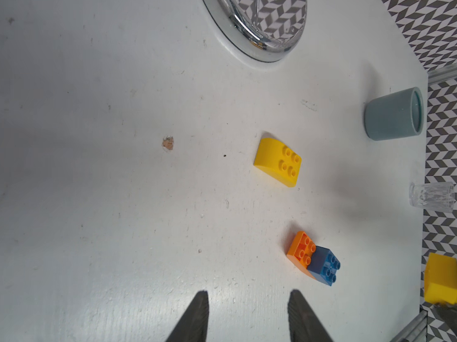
On the horizontal axis of the image, the gripper is positioned relative to the mounted blue brick @ (x=324, y=266) on the left.
Increasing the gripper's distance from the yellow lego brick @ (x=277, y=161) requires a lateral move to the left.
To place the grey-blue cup @ (x=394, y=113) at the yellow lego brick @ (x=277, y=161), the robot would have to move it horizontally to the left in the image.
The answer for where the mounted blue brick @ (x=324, y=266) is vertically in the image relative to the grey-blue cup @ (x=394, y=113) is down.
In this shot, the vertical image direction of the mounted blue brick @ (x=324, y=266) with respect to the yellow lego brick @ (x=277, y=161) is down.
Relative to the yellow lego brick @ (x=277, y=161), the grey-blue cup @ (x=394, y=113) in camera depth is farther.
